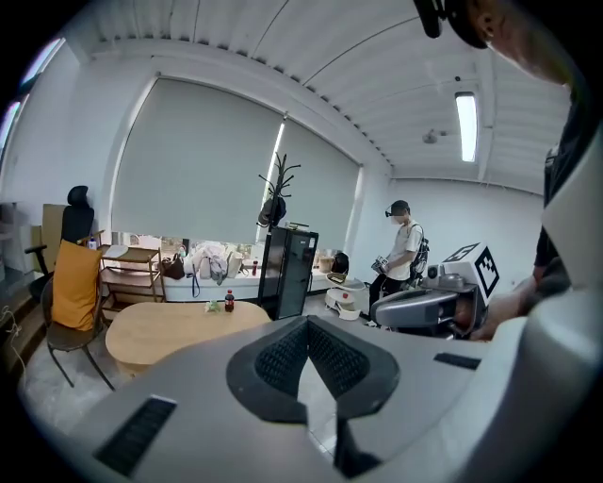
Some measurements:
> Is pixel column 383, row 124 more in the foreground than pixel column 188, row 207? (Y/N)
N
> How far apart, point to point, are pixel column 383, row 124 and pixel column 400, row 169 (m)? Reply in plain English.
My estimate is 1.51 metres.
> Pixel column 269, row 268 or pixel column 398, row 152, which one's closer? Reply in plain English.
It looks like pixel column 269, row 268 is nearer.
> How much distance separates the camera from pixel column 400, row 169 (m)? Reply in plain English.
Estimated at 2.74 metres.
> please estimate depth for pixel column 205, row 189
(in m) Reply in plain English.
It's roughly 1.31 metres from the lens.
> Depth of pixel column 214, row 268 from the viewer (m)? Reply in plain English.
Approximately 1.35 metres.
